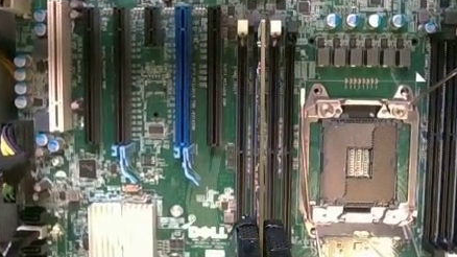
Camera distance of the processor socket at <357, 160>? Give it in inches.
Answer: Maybe 10.6 in.
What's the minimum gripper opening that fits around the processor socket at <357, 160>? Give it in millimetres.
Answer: About 76 mm.
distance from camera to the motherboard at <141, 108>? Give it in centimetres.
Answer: Roughly 27.6 cm from the viewpoint.
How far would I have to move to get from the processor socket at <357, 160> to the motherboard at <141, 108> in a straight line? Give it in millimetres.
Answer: Approximately 147 mm.
